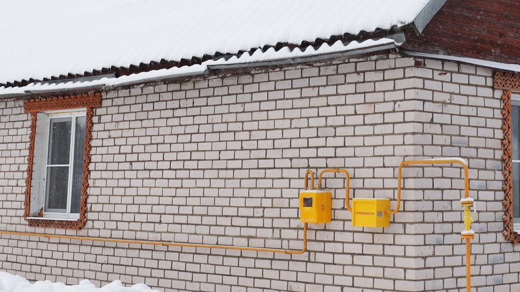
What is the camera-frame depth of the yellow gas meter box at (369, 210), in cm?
791.8
